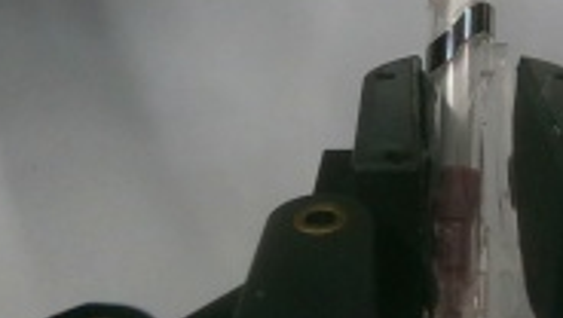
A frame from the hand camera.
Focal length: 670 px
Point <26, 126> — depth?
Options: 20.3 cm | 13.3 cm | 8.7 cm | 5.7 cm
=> 20.3 cm
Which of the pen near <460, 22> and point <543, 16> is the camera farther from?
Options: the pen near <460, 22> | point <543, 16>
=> point <543, 16>
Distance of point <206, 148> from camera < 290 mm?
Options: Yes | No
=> Yes
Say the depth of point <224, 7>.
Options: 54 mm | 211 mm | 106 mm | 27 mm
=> 211 mm
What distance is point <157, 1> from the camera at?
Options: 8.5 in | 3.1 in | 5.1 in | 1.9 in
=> 8.5 in
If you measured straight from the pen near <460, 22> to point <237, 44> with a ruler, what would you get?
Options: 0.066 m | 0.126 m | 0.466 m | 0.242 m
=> 0.126 m
